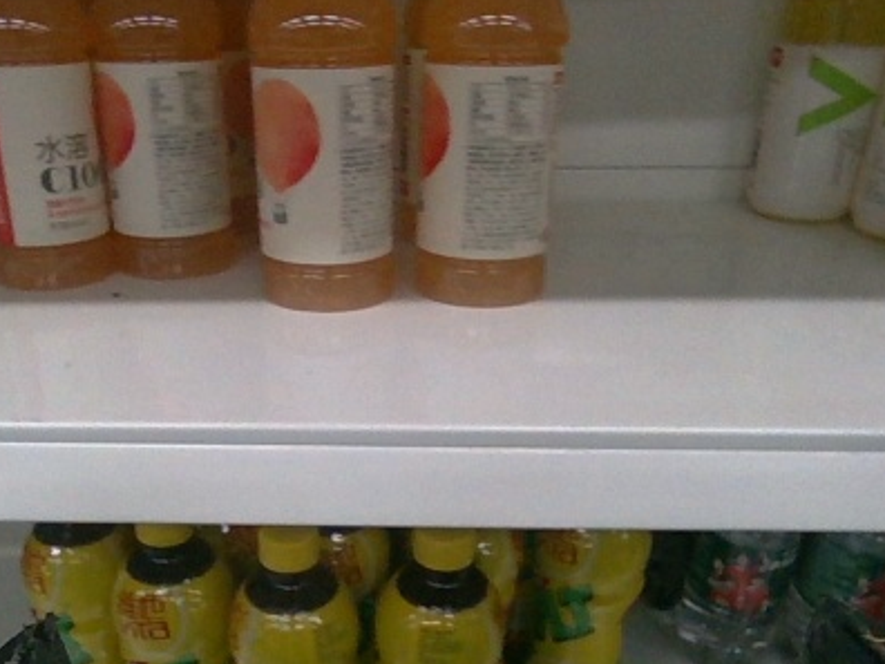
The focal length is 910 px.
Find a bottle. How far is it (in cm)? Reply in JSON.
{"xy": [320, 16], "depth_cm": 36.0}
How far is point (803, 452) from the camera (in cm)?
30.5
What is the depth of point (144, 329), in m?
0.393
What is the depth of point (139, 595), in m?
0.455
